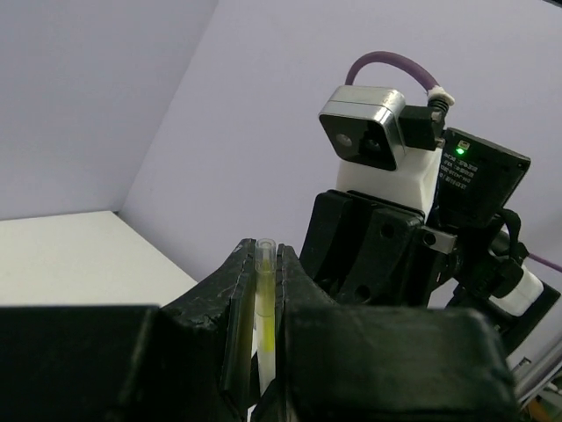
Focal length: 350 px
Let me check the distance from point 241,401 to point 209,150. Answer in cm. Reply in plain English. -> 81 cm or so.
Which is nearer to the camera, would you say: point 349,105 or point 187,99? Reply in plain English. -> Point 349,105 sits closer.
Distance of point 209,150 from the lens? Answer in cm. Reply in plain English. -> 86 cm or so.
Check whether point 55,66 lies at a greater depth than point 241,401. Return a boolean. -> true
From the camera, how far is point 244,225? Answer in cm. Reply in plain English. -> Around 85 cm.
How far does the camera sit from point 364,295? Answer in cm. Reply in plain English. -> It's 17 cm away.
